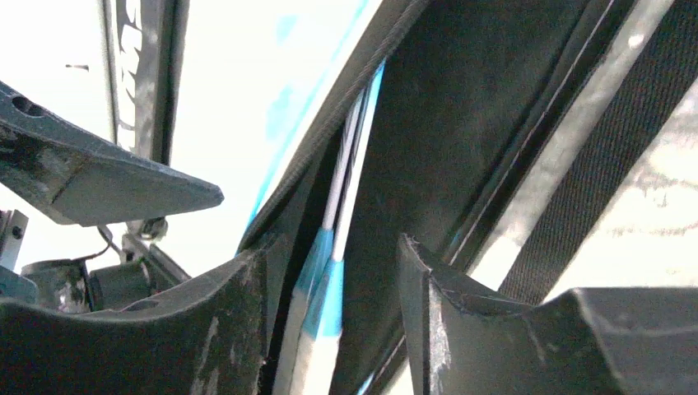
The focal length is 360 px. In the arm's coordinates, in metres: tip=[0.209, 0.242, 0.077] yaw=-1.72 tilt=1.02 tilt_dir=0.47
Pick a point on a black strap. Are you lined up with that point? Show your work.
Black strap: pixel (663, 74)
Going straight down, the gripper lands at: (426, 221)
Error right in the picture ≈ 0.096 m
Error up in the picture ≈ 0.064 m
Picture right, in the arm's axes = (cos(yaw), sin(yaw)) = (cos(-1.72), sin(-1.72)) = (-0.149, -0.989)
Picture up, in the arm's axes = (-sin(yaw), cos(yaw)) = (0.989, -0.149)
Move = error right · picture right + error up · picture up = 0.096 · (-0.149, -0.989) + 0.064 · (0.989, -0.149) = (0.049, -0.104) m
Goal = tip + move = (0.209, 0.242) + (0.049, -0.104) = (0.258, 0.138) m
Length of the move = √(0.049² + (-0.104)²) = 0.115 m
Lined up (within 0.02 m)? 0.115 ≥ 0.02, so no
